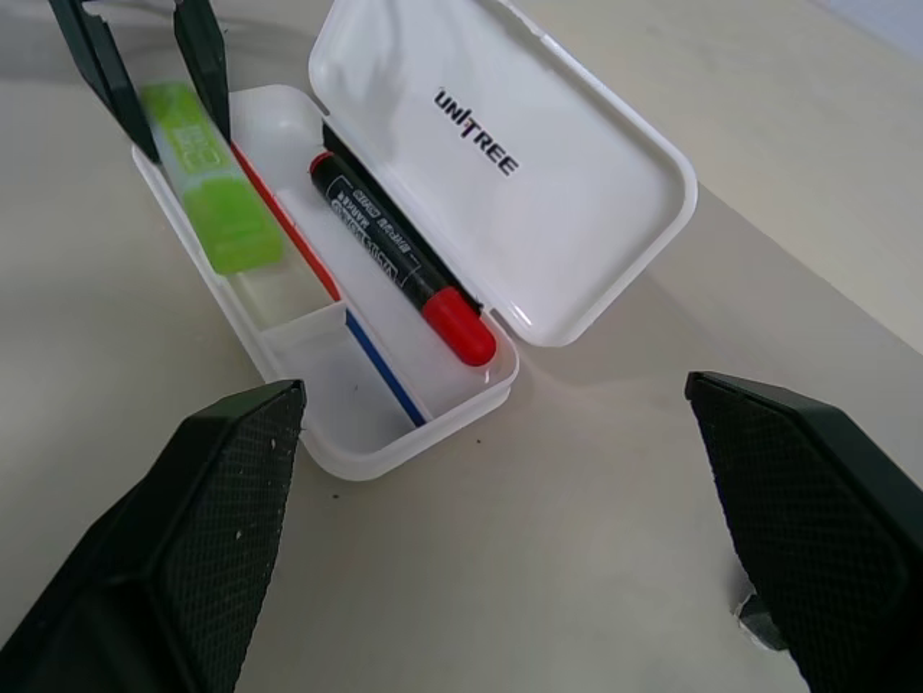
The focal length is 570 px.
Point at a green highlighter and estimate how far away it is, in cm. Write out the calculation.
Position in the image: (235, 227)
Edge pixels: (176, 191), (235, 162)
Size in the image = √((235 - 176)² + (191 - 162)²) = 66 px
Physical size ≈ 2.6 cm
Distance from the camera = focal length × physical size / size in the image = 570 × 2.6 / 66 = 22.5 cm
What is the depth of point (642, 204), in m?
0.199
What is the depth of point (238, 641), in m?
0.071
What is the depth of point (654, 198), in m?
0.196
